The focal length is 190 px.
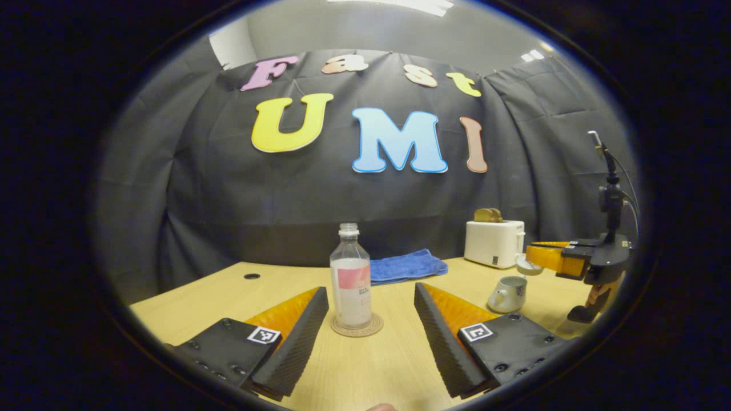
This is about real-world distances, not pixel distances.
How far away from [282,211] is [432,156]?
621 mm

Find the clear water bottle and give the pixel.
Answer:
[350, 274]

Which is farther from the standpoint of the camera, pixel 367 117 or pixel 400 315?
pixel 367 117

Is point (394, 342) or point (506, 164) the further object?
point (506, 164)

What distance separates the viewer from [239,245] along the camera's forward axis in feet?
1.967

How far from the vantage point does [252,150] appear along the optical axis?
0.605m

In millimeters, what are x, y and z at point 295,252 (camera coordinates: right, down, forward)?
(-259, 180, 626)

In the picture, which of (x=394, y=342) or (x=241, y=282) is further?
(x=241, y=282)

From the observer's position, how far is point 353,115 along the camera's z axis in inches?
25.45

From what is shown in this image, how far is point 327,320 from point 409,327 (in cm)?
16.1

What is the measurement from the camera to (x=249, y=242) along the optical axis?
0.605m

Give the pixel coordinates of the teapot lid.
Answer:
(521, 264)

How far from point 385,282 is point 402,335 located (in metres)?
0.242

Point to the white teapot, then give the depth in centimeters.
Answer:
[507, 294], 22.4 centimeters

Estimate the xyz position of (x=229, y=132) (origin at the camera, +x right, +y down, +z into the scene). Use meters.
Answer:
(-0.620, -0.399, 0.588)

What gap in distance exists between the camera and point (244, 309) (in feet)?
0.949

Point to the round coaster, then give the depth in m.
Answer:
(357,327), 0.262 m

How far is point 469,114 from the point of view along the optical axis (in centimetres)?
72.0

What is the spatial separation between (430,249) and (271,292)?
584 millimetres

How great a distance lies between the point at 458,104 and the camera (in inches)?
28.07

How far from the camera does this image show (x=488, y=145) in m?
0.725
